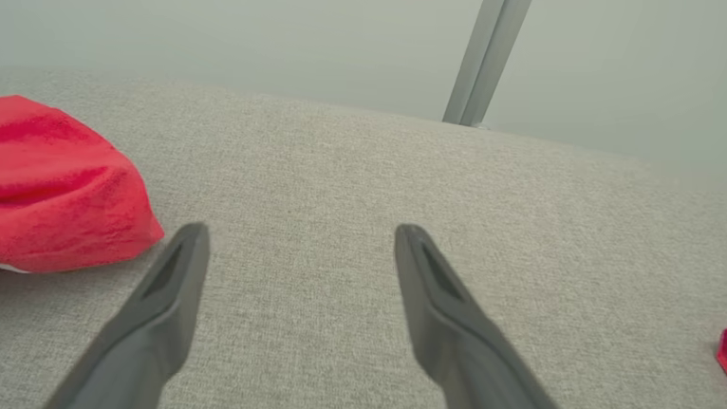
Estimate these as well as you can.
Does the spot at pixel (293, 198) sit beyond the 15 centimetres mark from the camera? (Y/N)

Y

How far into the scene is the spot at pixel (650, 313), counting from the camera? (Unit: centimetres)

~28.5 centimetres

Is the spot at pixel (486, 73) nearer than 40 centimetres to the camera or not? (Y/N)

N

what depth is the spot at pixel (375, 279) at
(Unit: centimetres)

~25.5 centimetres

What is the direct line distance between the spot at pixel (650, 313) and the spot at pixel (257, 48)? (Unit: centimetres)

~63.4 centimetres

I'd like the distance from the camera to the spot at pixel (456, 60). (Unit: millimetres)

~771 millimetres

